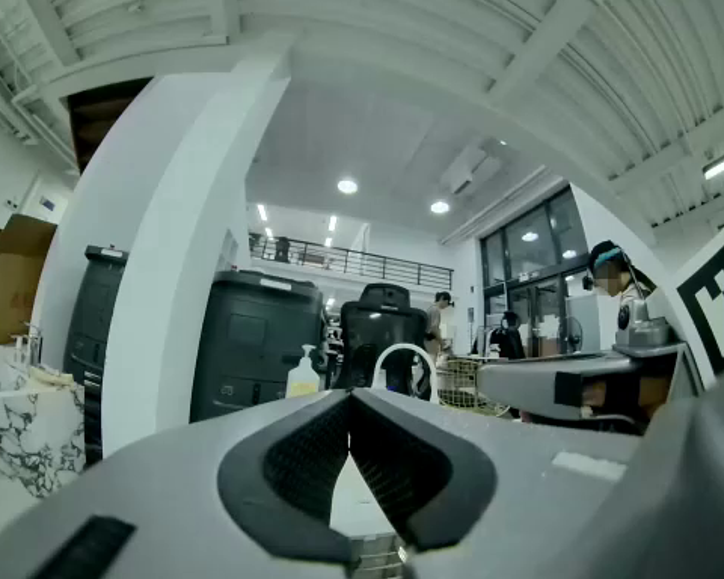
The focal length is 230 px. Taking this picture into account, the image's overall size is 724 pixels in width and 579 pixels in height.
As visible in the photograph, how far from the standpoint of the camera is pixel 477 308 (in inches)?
242.15

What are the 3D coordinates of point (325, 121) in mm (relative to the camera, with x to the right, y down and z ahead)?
(-720, -3389, 3879)

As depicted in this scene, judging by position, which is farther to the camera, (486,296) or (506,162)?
(486,296)

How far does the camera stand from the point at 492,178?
480.1 cm

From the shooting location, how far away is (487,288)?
6.115m

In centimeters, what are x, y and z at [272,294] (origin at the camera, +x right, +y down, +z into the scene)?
(-38.3, 2.5, 93.4)

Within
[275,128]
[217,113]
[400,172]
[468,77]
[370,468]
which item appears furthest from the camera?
[400,172]

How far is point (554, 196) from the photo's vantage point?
4.291 m

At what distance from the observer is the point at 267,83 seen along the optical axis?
787mm

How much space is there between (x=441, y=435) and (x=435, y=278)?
720.8 cm

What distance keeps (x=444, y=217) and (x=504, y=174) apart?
2.148m

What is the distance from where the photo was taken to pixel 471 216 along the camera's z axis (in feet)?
19.380

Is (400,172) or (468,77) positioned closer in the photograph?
(468,77)

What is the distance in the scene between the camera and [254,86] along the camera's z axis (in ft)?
2.441

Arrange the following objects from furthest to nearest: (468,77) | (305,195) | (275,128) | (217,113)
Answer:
(305,195) > (275,128) > (468,77) > (217,113)

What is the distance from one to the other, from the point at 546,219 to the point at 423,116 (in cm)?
374.4

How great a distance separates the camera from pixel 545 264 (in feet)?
14.783

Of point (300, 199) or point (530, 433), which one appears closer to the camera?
point (530, 433)

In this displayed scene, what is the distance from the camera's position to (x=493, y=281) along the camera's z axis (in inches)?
236.34

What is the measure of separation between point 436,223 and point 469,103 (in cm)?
575.9

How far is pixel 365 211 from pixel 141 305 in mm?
6498

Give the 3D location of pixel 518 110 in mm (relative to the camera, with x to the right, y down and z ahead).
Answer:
(1250, -1377, 1300)

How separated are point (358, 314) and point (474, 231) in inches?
243.71
